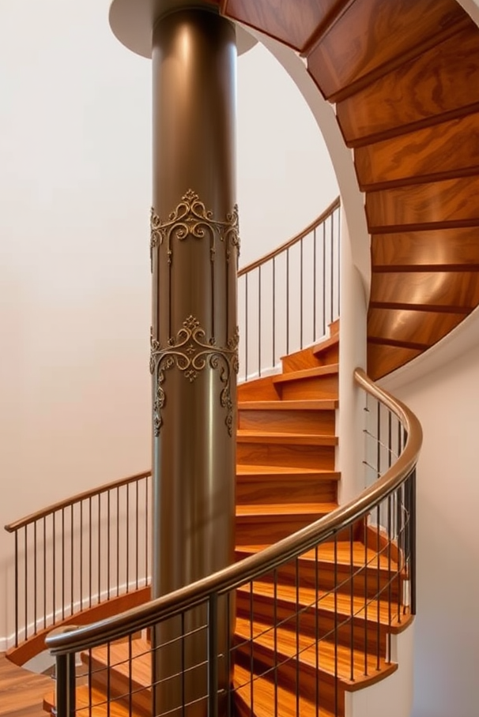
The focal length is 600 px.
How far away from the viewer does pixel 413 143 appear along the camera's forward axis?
262 cm

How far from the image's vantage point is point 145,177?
4.47 meters

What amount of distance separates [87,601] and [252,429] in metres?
1.76

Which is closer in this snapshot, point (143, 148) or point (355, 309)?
point (355, 309)

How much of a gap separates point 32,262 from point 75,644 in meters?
2.77

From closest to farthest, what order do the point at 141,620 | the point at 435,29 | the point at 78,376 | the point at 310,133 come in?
1. the point at 141,620
2. the point at 435,29
3. the point at 78,376
4. the point at 310,133

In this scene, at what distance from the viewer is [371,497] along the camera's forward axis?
2033 millimetres

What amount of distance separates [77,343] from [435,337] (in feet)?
7.64

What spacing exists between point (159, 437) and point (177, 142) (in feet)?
3.91

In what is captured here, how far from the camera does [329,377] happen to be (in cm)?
357

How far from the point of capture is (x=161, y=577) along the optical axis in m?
2.32

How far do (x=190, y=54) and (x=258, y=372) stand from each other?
2.85m

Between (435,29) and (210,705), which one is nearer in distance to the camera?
(210,705)

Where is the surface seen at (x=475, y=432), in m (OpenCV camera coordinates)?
(1.15, 0.37, 3.04)

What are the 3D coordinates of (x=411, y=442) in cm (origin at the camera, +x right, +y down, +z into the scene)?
(66, 33, 239)

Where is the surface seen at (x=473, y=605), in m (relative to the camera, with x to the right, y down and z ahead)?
(1.13, 1.20, 2.97)

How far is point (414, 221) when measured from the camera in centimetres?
292

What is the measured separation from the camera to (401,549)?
2.45 meters

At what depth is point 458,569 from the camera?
3044mm

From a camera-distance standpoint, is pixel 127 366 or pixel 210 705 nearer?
pixel 210 705

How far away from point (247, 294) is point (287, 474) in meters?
2.19

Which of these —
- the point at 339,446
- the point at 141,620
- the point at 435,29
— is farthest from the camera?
the point at 339,446

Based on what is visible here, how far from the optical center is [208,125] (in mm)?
2431
